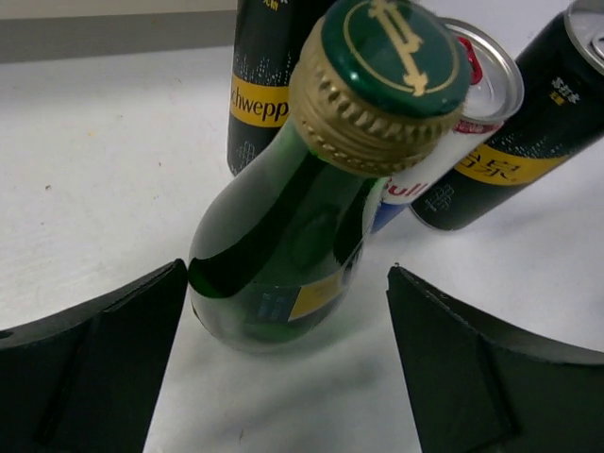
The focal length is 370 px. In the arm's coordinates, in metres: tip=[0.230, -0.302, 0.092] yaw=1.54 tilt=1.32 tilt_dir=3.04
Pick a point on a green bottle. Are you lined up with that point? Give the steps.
Green bottle: pixel (298, 198)
Where the gripper would land, going straight down: (253, 312)
Offset right in the picture ≈ -0.014 m (as if seen from straight overhead; perspective puts the point's pixel right of the landing spot)
Offset up in the picture ≈ -0.004 m
Picture right, in the arm's axes = (cos(yaw), sin(yaw)) = (cos(1.54), sin(1.54)) = (0.031, 1.000)
Picture up, in the arm's axes = (-sin(yaw), cos(yaw)) = (-1.000, 0.031)
Move = offset right × picture right + offset up × picture up = -0.014 × (0.031, 1.000) + (-0.004) × (-1.000, 0.031) = (0.004, -0.014) m
New position = tip + move = (0.230, -0.302) + (0.004, -0.014) = (0.234, -0.316) m
Distance to move = √(0.004² + (-0.014)²) = 0.015 m
Lined up (within 0.02 m)? 0.015 < 0.02, so yes
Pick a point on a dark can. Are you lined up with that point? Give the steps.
Dark can: pixel (559, 120)
Where the gripper would land, going straight down: (253, 312)
Offset right in the picture ≈ 0.109 m
Offset up in the picture ≈ 0.065 m
Picture right, in the arm's axes = (cos(yaw), sin(yaw)) = (cos(1.54), sin(1.54)) = (0.031, 1.000)
Picture up, in the arm's axes = (-sin(yaw), cos(yaw)) = (-1.000, 0.031)
Move = offset right × picture right + offset up × picture up = 0.109 × (0.031, 1.000) + 0.065 × (-1.000, 0.031) = (-0.062, 0.111) m
New position = tip + move = (0.230, -0.302) + (-0.062, 0.111) = (0.168, -0.191) m
Distance to move = √((-0.062)² + 0.111²) = 0.127 m
Lined up (within 0.02 m)? 0.127 ≥ 0.02, so no
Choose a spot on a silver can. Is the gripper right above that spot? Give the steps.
Silver can: pixel (495, 94)
Where the gripper would land, going straight down: (253, 312)
Offset right in the picture ≈ 0.068 m
Offset up in the picture ≈ 0.062 m
Picture right, in the arm's axes = (cos(yaw), sin(yaw)) = (cos(1.54), sin(1.54)) = (0.031, 1.000)
Picture up, in the arm's axes = (-sin(yaw), cos(yaw)) = (-1.000, 0.031)
Move = offset right × picture right + offset up × picture up = 0.068 × (0.031, 1.000) + 0.062 × (-1.000, 0.031) = (-0.060, 0.070) m
New position = tip + move = (0.230, -0.302) + (-0.060, 0.070) = (0.170, -0.232) m
Distance to move = √((-0.060)² + 0.070²) = 0.092 m
Lined up (within 0.02 m)? 0.092 ≥ 0.02, so no
